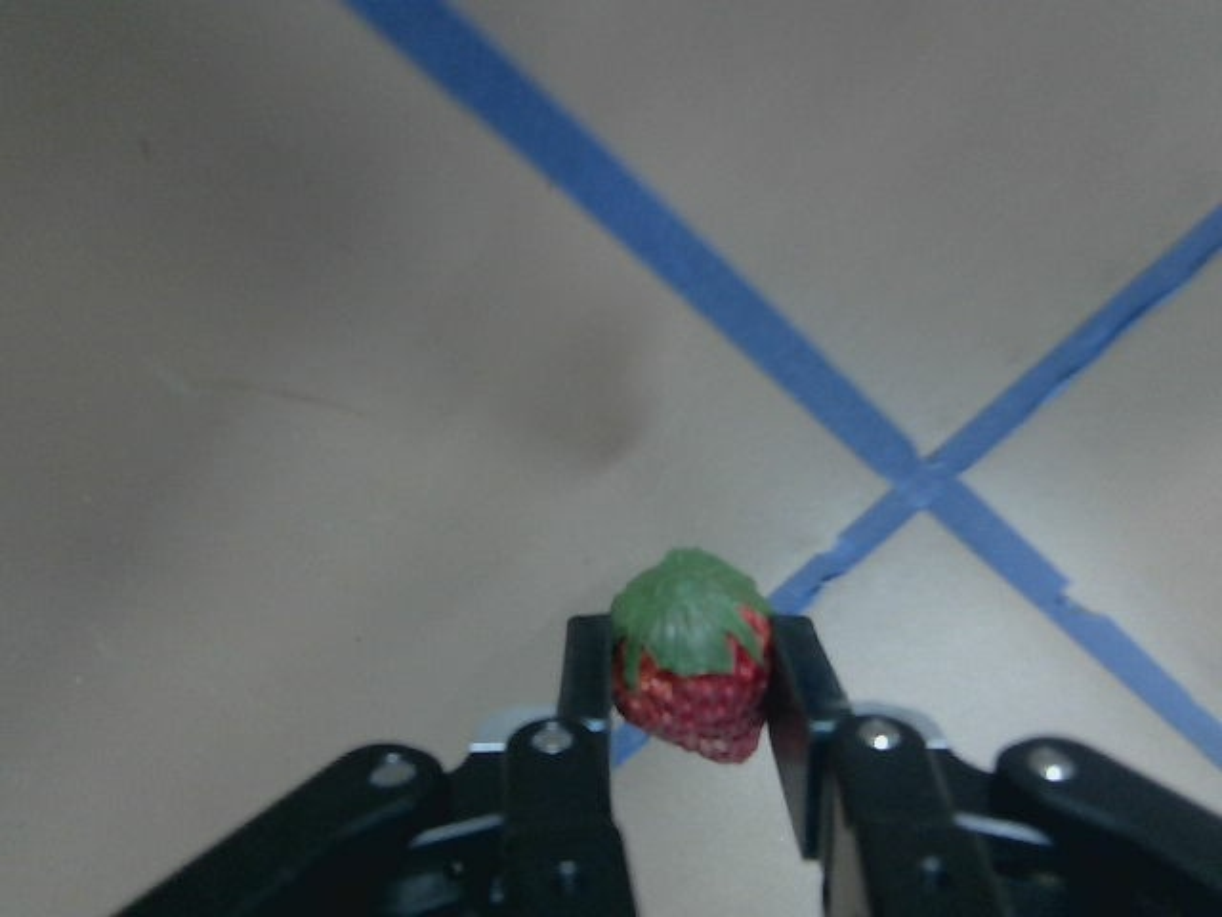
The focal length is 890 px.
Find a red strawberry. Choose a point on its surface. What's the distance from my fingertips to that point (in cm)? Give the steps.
Where the fingertips would meet: at (690, 672), depth ≈ 15.9 cm
Red strawberry: at (694, 629), depth ≈ 14.0 cm
Forward = object depth - fingertip depth = 14.0 - 15.9 = -1.9 cm
Right of the fingertips ≈ -0.1 cm
Down from the fingertips ≈ -1.2 cm
Straight-line distance = √(forward² + right² + down²) = √((-1.9)² + (-0.1)² + (-1.2)²) = 2.2 cm
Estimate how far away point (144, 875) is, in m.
0.201
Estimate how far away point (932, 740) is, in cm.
11.4
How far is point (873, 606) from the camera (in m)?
0.180
